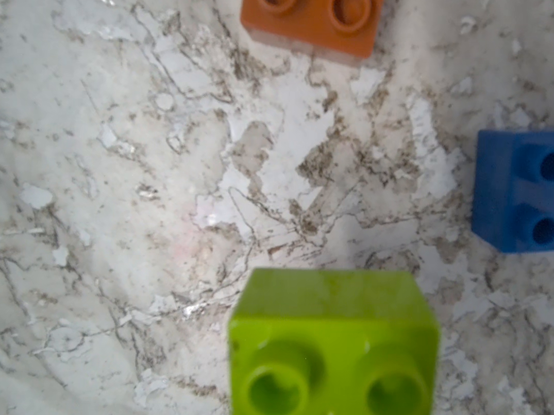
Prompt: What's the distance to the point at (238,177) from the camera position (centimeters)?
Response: 11.0 cm

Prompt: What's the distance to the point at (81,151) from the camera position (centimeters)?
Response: 11.2 cm

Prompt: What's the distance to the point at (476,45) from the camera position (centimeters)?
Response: 9.7 cm

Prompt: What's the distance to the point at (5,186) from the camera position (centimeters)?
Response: 11.6 cm

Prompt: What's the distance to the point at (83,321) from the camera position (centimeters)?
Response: 12.6 cm

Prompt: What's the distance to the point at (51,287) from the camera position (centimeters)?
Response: 12.3 cm

